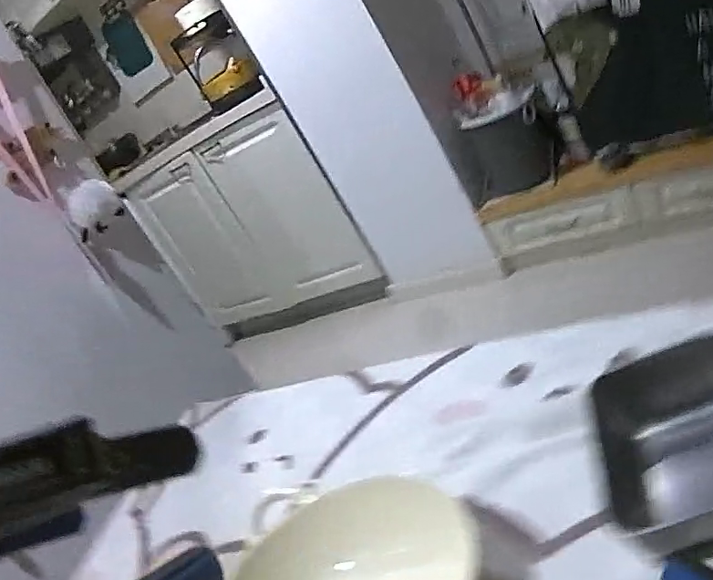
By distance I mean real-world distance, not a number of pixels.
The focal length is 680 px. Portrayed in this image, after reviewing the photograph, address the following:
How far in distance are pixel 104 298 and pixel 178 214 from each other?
1.689 meters

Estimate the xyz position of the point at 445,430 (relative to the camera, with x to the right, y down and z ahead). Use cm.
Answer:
(6.7, 10.6, 50.3)

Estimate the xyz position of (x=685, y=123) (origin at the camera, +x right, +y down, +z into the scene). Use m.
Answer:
(0.947, -0.528, 1.808)

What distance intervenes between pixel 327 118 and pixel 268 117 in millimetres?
243

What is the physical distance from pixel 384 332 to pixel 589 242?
777mm

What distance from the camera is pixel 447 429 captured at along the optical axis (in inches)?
19.89

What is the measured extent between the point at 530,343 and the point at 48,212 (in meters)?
0.843

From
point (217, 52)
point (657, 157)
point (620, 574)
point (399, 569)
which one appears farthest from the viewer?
point (217, 52)

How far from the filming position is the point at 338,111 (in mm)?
2158

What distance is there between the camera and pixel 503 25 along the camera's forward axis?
223.4cm

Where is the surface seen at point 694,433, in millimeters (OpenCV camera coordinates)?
(205, 83, 370)

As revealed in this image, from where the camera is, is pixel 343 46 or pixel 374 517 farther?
pixel 343 46

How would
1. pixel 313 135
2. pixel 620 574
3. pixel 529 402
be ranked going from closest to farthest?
pixel 620 574 < pixel 529 402 < pixel 313 135

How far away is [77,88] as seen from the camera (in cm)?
307.8

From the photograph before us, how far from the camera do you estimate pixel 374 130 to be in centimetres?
215.6

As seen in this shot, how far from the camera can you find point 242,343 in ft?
10.014

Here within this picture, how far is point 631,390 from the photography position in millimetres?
390

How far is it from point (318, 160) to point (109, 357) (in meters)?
1.368

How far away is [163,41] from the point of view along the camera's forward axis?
2.832 meters

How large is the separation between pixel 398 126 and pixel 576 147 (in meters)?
0.574

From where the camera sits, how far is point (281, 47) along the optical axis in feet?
6.874

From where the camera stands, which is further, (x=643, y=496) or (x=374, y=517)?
(x=374, y=517)

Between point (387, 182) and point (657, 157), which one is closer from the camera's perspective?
point (657, 157)
